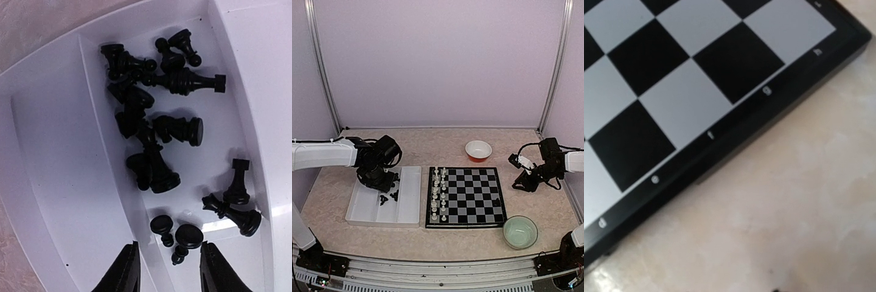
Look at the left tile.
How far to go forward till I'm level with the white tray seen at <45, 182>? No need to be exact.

The white tray seen at <45, 182>: 3 inches.

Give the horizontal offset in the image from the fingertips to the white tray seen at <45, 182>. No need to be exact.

That's 4 inches to the left.

